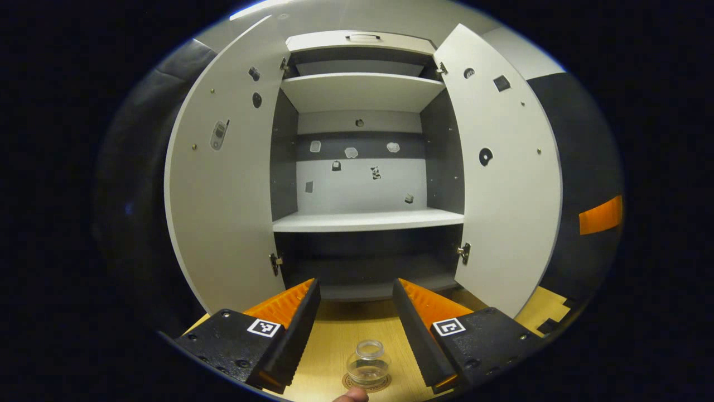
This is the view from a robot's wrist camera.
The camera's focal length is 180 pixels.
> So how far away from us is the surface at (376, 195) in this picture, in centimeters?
64.5 centimetres
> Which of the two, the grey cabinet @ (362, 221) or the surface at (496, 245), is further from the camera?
the grey cabinet @ (362, 221)
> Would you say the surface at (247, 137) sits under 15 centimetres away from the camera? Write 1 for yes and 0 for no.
0
